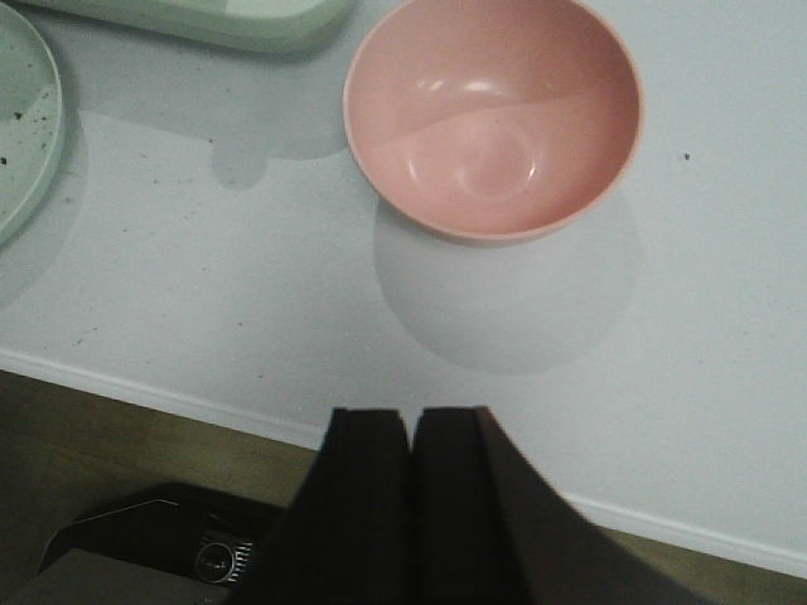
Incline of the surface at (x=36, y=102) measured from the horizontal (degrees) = 2
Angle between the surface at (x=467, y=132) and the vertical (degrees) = 78
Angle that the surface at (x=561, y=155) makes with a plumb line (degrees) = 82
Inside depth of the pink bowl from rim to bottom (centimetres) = 4.7
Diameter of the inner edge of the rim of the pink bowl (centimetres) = 12.8
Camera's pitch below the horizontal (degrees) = 74
